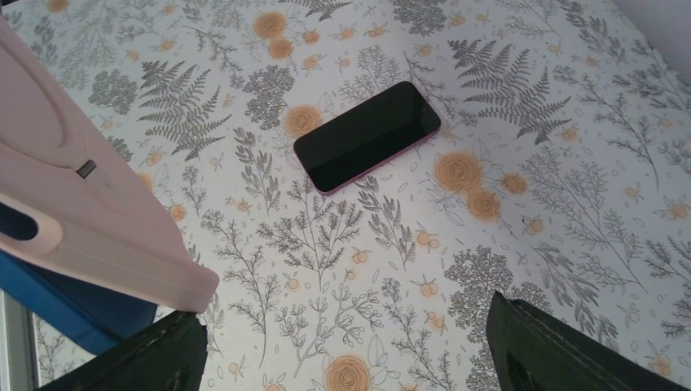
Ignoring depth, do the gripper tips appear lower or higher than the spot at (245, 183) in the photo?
lower
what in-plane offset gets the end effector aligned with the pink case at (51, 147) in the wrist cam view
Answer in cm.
left by 9.0 centimeters, up by 4.1 centimeters
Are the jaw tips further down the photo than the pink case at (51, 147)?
yes
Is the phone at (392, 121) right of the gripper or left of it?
right
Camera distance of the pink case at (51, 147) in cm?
approximately 10.3 centimeters
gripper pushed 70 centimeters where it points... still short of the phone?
no
